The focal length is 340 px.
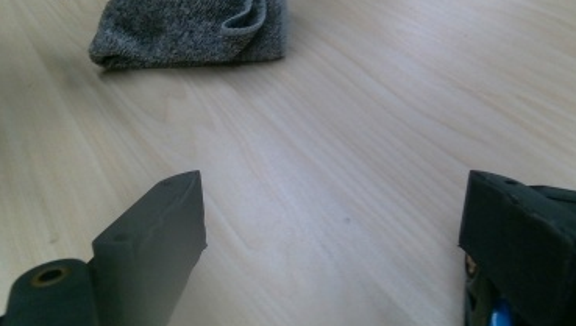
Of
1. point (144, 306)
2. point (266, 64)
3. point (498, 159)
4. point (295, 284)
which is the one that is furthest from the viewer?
point (266, 64)

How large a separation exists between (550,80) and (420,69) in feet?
0.28

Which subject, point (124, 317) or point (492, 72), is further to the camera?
point (492, 72)

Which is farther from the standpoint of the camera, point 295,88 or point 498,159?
point 295,88

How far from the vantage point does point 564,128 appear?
0.20 meters

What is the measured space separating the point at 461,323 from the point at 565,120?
0.14 meters

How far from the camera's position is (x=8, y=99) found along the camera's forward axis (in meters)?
0.27

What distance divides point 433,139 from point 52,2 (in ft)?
1.24

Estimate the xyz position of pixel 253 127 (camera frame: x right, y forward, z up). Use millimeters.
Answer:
(-22, 223, 23)

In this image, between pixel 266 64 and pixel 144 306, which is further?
pixel 266 64

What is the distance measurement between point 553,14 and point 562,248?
27.9cm

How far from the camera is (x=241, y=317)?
158mm

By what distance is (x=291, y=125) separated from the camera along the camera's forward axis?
0.22 m

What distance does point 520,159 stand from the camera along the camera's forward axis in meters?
0.19

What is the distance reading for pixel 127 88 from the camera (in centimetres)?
25.7

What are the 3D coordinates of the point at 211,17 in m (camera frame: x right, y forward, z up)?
(-0.051, 0.232, 0.098)

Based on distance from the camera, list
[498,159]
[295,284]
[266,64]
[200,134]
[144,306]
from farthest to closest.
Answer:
[266,64]
[200,134]
[498,159]
[295,284]
[144,306]

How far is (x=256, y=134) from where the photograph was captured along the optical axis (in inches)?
8.63

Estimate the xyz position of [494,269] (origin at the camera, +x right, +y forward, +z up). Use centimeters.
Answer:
(5.2, 8.3, -2.7)

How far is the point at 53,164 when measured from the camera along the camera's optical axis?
223mm

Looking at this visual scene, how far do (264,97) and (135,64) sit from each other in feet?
0.35

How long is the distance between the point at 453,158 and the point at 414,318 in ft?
0.31

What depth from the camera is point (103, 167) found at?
0.22 meters
